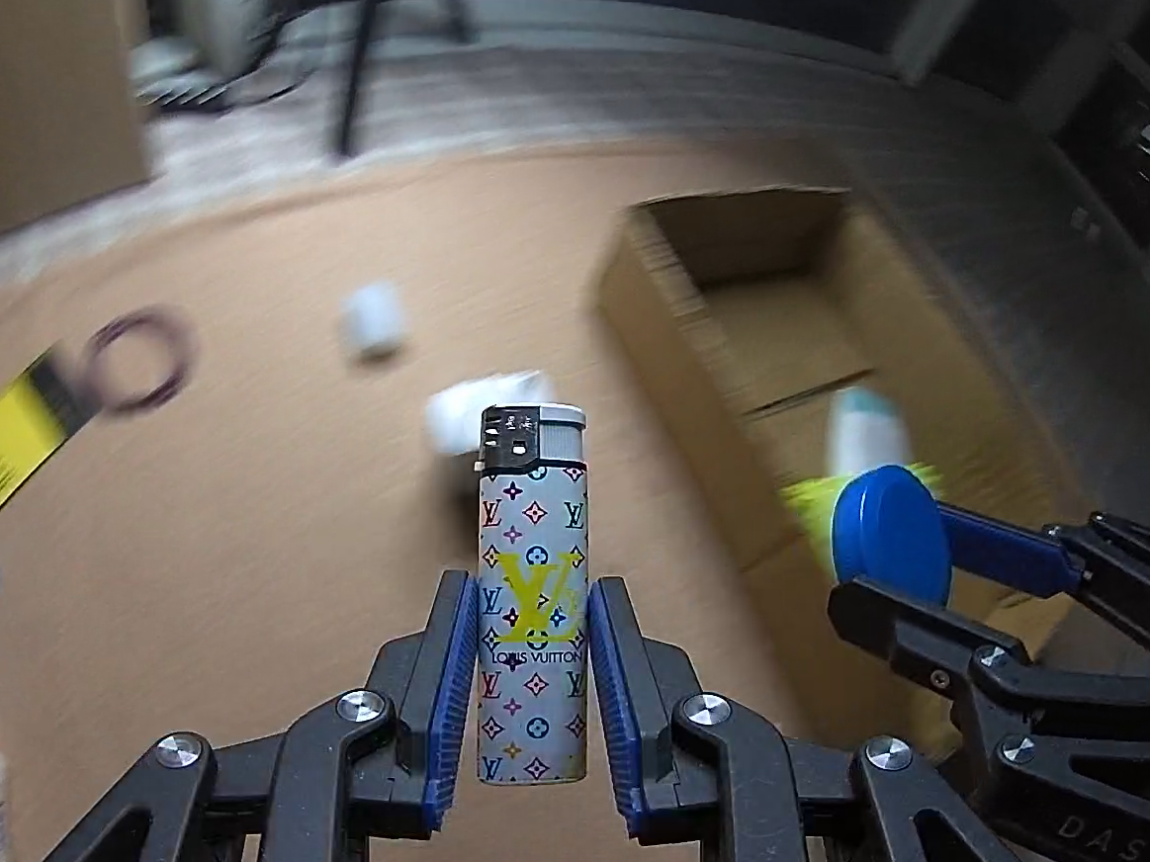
Query: Locate a white patterned lighter and estimate the distance from the camera (cm). Not visible? Then just say "NOT_FOUND".
Result: (535, 588), 12 cm
Query: What distance separates the tan mat at pixel (253, 529) from the camera in cm? A rough figure will do. Just the number. Not visible? Then just say "NOT_FOUND".
Result: 21
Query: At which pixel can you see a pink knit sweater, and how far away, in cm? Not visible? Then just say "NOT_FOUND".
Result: NOT_FOUND
